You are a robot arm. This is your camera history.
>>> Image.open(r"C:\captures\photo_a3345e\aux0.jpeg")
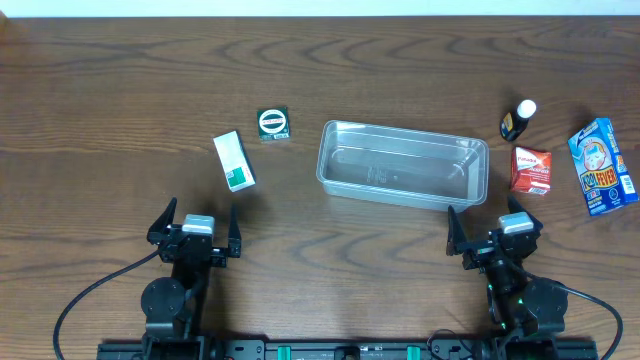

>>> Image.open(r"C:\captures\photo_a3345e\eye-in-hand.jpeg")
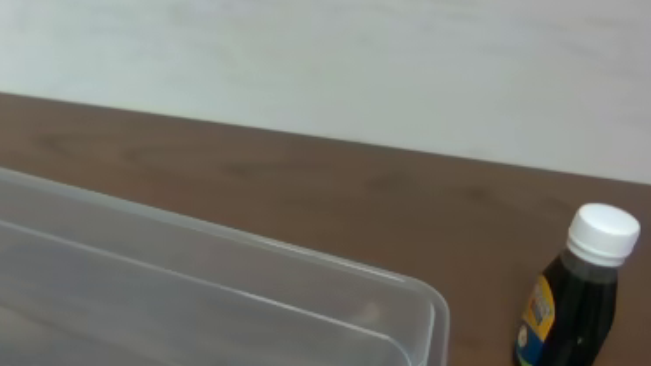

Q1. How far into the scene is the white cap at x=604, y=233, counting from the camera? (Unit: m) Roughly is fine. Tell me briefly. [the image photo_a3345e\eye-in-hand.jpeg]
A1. Somewhere near 0.29 meters.

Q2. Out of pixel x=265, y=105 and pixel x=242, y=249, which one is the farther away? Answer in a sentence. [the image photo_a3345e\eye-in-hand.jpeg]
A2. Pixel x=265, y=105 is deeper.

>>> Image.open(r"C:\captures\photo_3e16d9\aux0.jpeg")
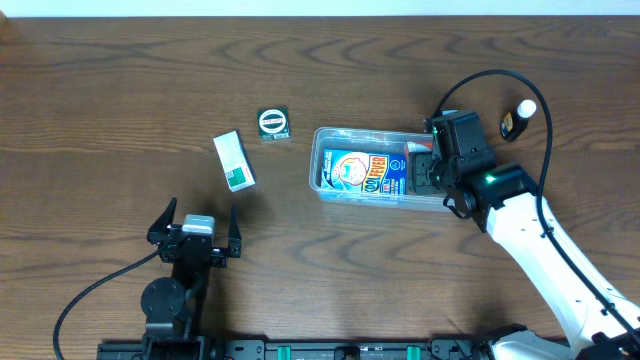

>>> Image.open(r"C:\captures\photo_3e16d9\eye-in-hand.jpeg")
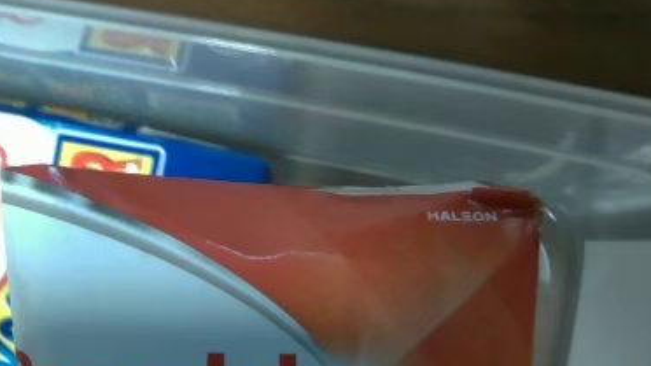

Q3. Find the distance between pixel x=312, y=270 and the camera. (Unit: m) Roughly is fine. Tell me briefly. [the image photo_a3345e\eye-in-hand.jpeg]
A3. Maybe 0.26 meters.

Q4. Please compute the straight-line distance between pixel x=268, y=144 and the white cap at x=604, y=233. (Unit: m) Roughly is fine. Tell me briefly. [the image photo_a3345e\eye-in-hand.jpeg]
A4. ~0.35 meters

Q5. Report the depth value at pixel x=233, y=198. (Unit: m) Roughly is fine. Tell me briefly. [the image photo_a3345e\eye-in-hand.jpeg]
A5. About 0.48 meters from the camera.

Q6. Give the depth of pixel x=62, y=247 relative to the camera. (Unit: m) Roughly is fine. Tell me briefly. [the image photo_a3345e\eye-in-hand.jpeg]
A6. Looks like 0.28 meters.

